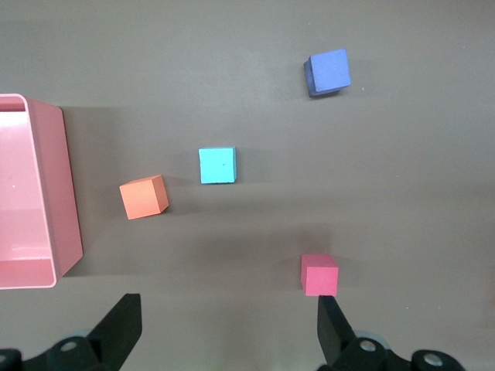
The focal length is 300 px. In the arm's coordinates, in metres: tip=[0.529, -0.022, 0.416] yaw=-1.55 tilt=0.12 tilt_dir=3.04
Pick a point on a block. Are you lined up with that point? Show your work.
Block: pixel (145, 199)
Spot straight below the gripper: (247, 175)
Error right in the picture ~ -0.179 m
Error up in the picture ~ -0.027 m
Picture right, in the arm's axes = (cos(yaw), sin(yaw)) = (cos(-1.55), sin(-1.55)) = (0.021, -1.000)
Picture up, in the arm's axes = (-sin(yaw), cos(yaw)) = (1.000, 0.021)
Move = error right * picture right + error up * picture up = -0.179 * (0.021, -1.000) + (-0.027) * (1.000, 0.021) = (-0.031, 0.178) m
Target = tip + move = (0.529, -0.022) + (-0.031, 0.178) = (0.498, 0.156) m
Length of the move = sqrt((-0.031)**2 + 0.178**2) = 0.181 m
Lined up (within 0.02 m)? 0.181 >= 0.02, so no
